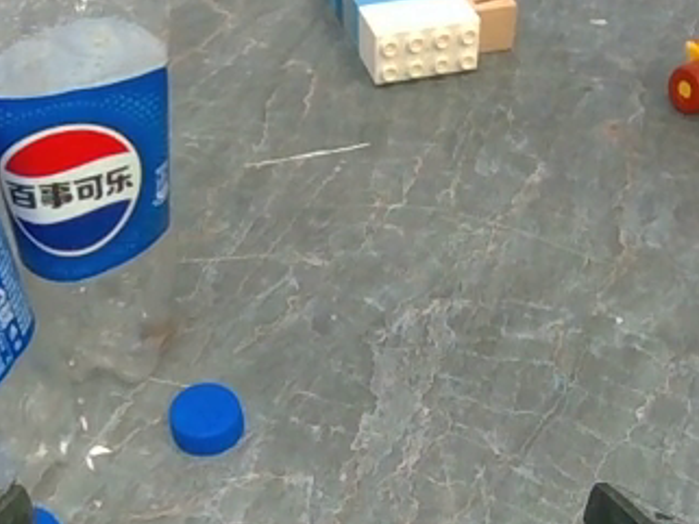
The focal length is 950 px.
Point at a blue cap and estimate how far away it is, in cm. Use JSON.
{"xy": [207, 412], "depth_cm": 38.5}
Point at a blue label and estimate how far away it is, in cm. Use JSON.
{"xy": [79, 140], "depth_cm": 31.9}
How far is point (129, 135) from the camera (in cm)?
32.9
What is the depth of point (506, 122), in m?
0.532
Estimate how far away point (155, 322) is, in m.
0.425
